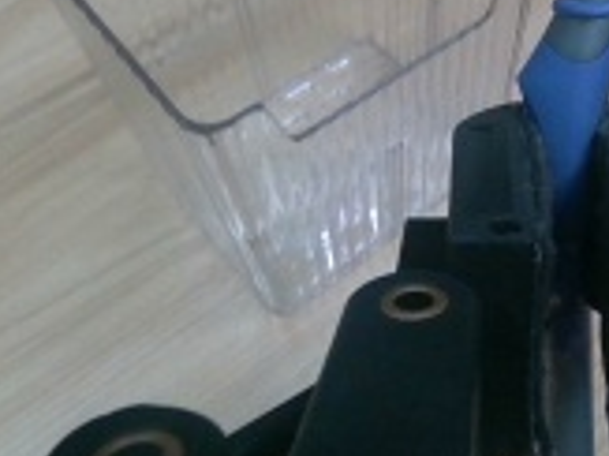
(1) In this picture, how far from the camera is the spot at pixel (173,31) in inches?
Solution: 10.8
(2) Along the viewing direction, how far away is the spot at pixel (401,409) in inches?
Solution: 2.4
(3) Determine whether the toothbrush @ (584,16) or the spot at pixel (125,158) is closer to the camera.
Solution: toothbrush @ (584,16)
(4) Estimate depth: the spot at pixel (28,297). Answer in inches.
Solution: 11.3
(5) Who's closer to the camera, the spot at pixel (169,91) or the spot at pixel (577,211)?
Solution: spot at pixel (577,211)
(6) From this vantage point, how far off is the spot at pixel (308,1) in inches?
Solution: 11.6
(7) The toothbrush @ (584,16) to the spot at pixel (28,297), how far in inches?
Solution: 9.3
